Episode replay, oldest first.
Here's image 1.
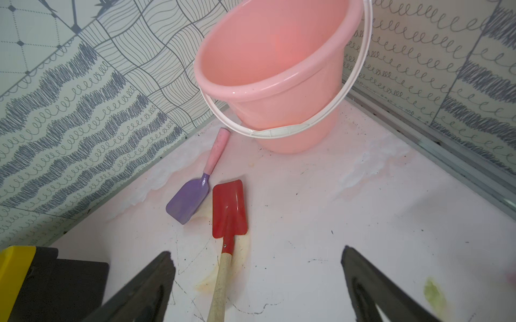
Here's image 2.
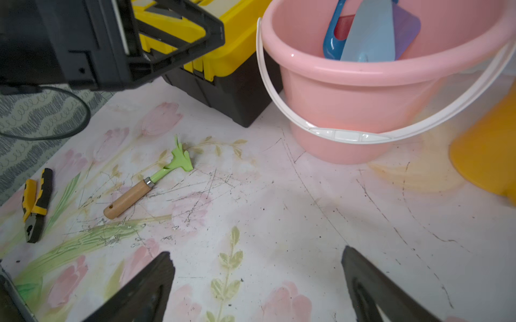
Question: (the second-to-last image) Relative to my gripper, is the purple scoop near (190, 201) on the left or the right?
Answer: Left

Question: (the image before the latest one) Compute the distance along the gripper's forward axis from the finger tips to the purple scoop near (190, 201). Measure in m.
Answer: About 0.225 meters

